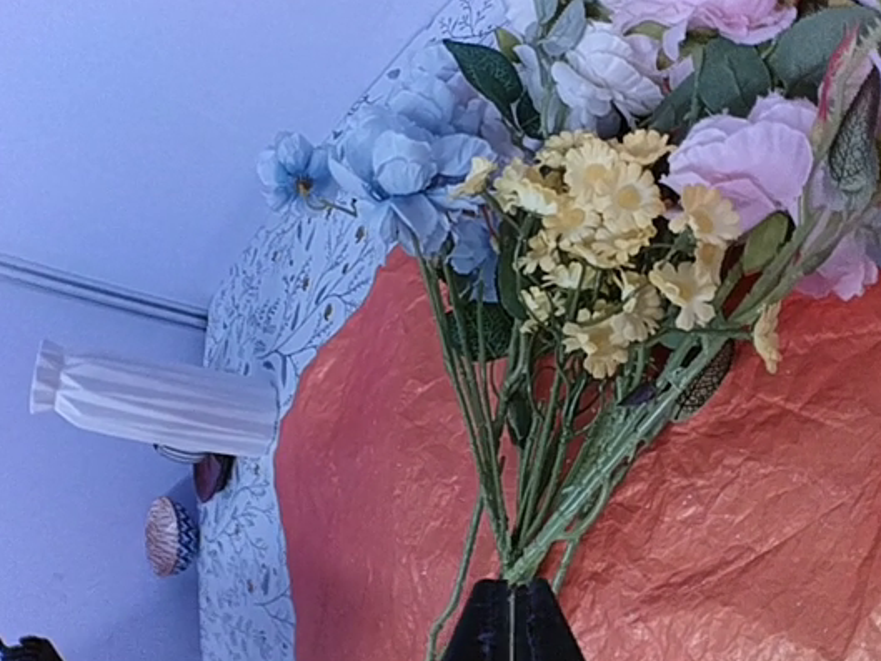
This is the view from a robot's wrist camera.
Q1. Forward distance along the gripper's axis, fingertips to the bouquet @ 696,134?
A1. about 11.1 cm

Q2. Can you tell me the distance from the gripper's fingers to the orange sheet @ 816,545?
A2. about 12.1 cm

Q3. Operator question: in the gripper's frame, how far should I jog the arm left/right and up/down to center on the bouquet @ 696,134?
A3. 6.0 cm to the right, 6.7 cm up

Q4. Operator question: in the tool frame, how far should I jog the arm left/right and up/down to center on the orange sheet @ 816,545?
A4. 10.1 cm to the right, 4.8 cm down

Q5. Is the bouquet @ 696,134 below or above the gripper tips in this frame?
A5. above

